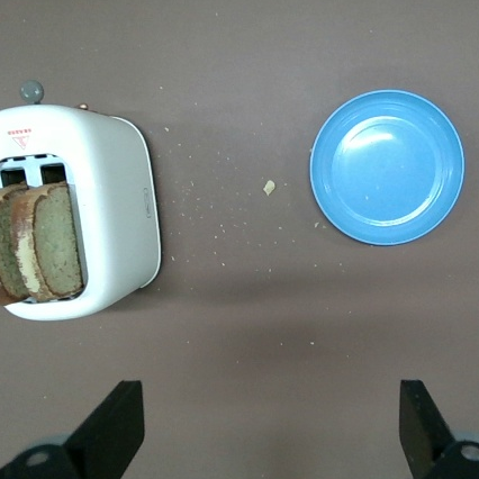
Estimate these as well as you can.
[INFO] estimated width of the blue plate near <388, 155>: 19.8 centimeters
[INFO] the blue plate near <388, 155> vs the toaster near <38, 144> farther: the blue plate
